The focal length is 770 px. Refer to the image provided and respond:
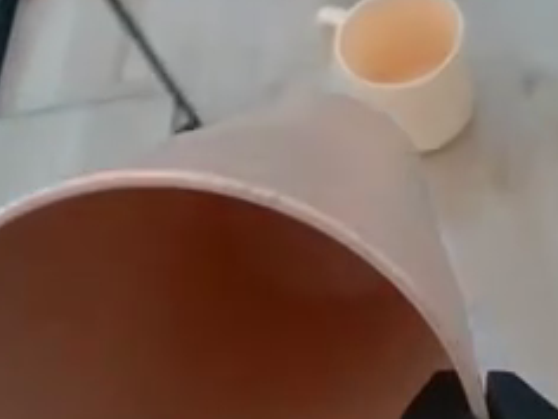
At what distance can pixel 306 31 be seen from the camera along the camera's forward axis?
659 millimetres

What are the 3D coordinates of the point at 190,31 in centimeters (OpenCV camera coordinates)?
(-7.3, -15.2, 70.0)

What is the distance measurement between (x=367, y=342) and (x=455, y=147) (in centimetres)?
40.3

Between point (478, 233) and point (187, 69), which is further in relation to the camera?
point (187, 69)

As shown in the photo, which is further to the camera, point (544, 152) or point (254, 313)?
point (544, 152)

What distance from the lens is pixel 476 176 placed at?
53.7cm

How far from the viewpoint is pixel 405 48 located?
0.545m

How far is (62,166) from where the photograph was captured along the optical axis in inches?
23.68

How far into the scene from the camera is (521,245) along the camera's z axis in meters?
0.499

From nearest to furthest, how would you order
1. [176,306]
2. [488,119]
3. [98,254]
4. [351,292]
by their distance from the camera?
[98,254], [176,306], [351,292], [488,119]

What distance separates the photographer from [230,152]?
109 millimetres

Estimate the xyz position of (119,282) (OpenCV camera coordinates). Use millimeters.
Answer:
(-29, 14, 150)

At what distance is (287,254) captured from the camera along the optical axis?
19.0 centimetres

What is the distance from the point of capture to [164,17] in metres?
0.718

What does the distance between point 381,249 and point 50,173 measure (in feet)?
1.787

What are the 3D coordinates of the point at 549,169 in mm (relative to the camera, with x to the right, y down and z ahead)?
(190, -29, 521)

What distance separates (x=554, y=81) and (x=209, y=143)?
49.6 cm

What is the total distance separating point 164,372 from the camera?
6.18 inches

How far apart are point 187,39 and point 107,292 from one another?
57.4 centimetres

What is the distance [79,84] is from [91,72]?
0.047ft

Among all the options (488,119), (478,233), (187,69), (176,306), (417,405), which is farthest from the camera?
(187,69)

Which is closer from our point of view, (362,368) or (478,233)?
(362,368)

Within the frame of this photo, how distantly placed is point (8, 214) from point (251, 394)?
0.082 metres
